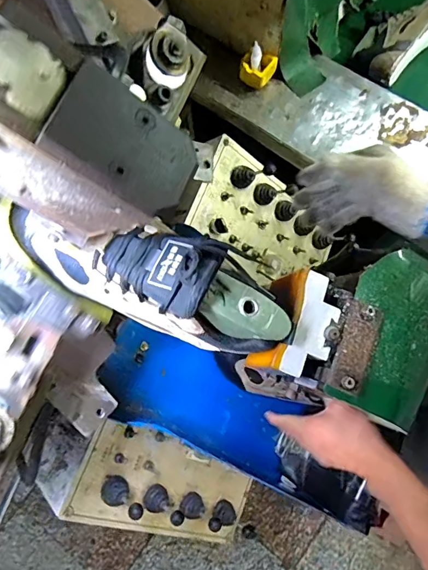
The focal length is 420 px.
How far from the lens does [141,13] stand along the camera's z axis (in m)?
0.394

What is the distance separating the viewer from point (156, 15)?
0.399m

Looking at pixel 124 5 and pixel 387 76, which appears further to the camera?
pixel 387 76

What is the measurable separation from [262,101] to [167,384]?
2.018ft

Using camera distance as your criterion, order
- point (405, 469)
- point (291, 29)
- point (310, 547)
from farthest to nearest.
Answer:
point (310, 547), point (291, 29), point (405, 469)

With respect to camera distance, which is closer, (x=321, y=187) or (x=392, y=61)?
(x=321, y=187)

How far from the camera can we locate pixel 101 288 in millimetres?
377

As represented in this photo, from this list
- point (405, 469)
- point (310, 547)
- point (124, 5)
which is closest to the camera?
point (124, 5)

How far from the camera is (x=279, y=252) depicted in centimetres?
82.4

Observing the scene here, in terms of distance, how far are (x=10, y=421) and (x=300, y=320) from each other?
0.257m

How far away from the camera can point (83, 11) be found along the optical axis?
12.80 inches

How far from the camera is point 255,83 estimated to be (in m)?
0.871

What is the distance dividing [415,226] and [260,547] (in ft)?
3.999

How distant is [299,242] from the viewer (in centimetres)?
84.9

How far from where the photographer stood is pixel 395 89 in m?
0.896

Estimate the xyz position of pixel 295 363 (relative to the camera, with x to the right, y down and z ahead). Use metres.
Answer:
(0.075, 0.072, 0.391)

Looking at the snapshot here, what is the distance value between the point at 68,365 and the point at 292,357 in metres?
0.216

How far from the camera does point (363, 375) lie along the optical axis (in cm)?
40.3

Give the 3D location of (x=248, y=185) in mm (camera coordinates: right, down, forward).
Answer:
(64, -183, 774)

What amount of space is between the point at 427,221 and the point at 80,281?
352 millimetres

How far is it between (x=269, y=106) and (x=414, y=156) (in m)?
0.311

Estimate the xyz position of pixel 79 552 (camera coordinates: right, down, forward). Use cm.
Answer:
(-41.0, 81.6, 131.0)

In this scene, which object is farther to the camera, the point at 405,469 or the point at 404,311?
the point at 405,469
